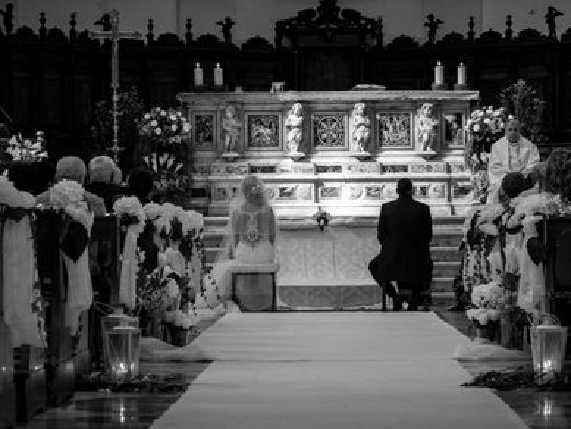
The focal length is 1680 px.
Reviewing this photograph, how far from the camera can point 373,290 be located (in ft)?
65.4

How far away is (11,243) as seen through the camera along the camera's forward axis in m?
8.56

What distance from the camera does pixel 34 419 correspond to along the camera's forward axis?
29.1ft

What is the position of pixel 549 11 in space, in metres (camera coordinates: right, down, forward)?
(3.89, -2.99, 24.55)

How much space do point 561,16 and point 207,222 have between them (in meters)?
8.77

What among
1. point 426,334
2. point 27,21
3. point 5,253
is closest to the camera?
point 5,253

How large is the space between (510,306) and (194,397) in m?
3.53

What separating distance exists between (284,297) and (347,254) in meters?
1.16

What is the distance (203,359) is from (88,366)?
144cm

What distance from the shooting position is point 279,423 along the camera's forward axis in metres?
8.39

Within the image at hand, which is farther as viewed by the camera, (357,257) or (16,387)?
(357,257)

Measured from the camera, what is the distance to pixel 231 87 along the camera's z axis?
25056 mm

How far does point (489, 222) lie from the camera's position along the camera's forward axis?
13480 millimetres

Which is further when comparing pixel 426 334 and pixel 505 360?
pixel 426 334

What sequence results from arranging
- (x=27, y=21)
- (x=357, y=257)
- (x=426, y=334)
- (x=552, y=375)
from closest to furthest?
(x=552, y=375), (x=426, y=334), (x=357, y=257), (x=27, y=21)

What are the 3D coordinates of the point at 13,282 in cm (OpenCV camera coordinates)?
(-136, 34, 847)

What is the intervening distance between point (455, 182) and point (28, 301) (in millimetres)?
13438

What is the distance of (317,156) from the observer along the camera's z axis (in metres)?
22.0

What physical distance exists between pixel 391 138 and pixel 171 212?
8.72 meters

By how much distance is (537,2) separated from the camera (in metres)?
27.2

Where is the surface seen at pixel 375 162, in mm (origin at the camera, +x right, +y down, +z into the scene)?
(1162, -676, 21762)

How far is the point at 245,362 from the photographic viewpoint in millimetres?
11982

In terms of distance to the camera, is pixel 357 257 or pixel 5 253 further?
pixel 357 257
